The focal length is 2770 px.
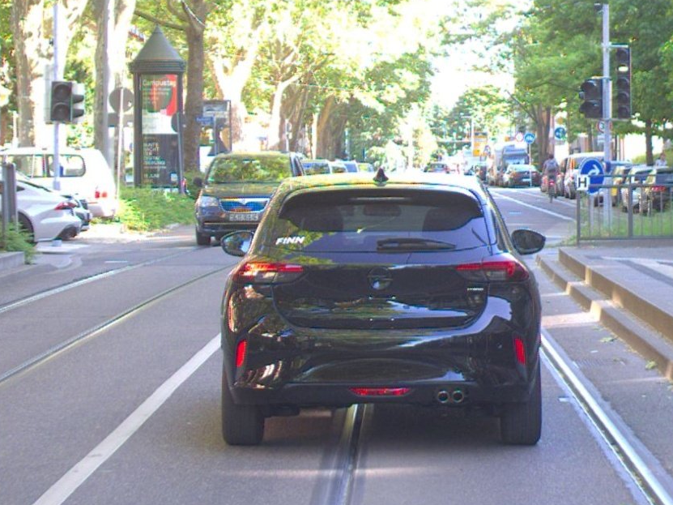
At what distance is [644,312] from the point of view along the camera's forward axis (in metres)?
24.5

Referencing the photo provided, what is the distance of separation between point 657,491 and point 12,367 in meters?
8.77

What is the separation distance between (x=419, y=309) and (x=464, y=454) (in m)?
1.02

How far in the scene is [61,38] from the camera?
62.2 m

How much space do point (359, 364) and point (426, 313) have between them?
447 mm

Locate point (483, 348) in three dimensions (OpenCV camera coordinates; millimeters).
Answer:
(731, 477, 13841)

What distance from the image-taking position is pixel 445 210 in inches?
562

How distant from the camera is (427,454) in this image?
14.5 metres

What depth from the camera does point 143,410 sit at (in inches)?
662

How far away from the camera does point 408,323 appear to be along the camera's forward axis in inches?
549

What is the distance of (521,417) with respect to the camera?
1426cm

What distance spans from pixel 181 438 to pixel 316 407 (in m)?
1.49

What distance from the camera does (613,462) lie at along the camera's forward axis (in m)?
14.1

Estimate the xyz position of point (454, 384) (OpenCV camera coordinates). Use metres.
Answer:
(0.58, 0.65, 13.68)

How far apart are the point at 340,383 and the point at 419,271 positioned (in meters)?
0.74

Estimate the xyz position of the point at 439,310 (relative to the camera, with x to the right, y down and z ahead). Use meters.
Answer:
(0.52, 0.29, 14.01)

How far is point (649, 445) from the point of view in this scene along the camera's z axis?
48.7 feet

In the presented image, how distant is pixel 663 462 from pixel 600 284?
16.2 meters
